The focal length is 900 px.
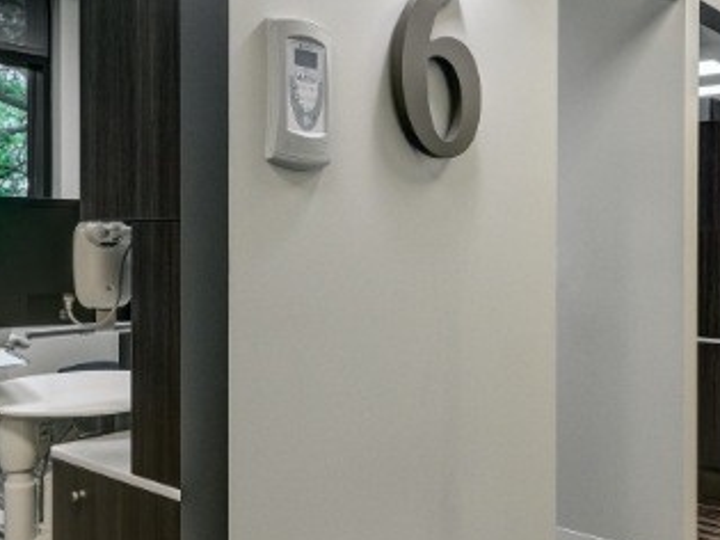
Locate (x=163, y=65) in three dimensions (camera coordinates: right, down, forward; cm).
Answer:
(-40, -42, 186)

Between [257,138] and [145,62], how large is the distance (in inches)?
15.9

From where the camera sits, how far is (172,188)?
1815 mm

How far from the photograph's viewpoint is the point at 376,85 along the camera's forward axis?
1.96 metres

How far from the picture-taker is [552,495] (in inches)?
104

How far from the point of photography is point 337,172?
1.86 metres

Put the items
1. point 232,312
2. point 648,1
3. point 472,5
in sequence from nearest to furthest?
point 232,312 < point 472,5 < point 648,1

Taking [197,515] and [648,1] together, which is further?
[648,1]

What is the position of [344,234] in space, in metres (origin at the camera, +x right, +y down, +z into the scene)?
(-0.03, -0.07, 1.88)

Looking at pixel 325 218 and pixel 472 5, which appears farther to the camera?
pixel 472 5

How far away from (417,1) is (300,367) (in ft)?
2.85

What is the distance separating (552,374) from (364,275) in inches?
37.4

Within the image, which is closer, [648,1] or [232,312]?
[232,312]

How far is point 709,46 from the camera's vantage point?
6217 mm

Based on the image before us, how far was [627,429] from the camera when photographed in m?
3.53

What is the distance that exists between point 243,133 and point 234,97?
0.07 m

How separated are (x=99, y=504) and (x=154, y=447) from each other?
256 millimetres

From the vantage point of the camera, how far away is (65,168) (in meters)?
5.56

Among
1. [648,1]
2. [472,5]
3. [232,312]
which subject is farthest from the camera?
[648,1]

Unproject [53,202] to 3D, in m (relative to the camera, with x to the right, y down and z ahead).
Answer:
(-1.11, -0.24, 3.26)

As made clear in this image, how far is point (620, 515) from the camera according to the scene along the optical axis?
358 centimetres

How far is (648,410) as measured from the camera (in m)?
3.47

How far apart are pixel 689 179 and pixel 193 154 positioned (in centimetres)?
229
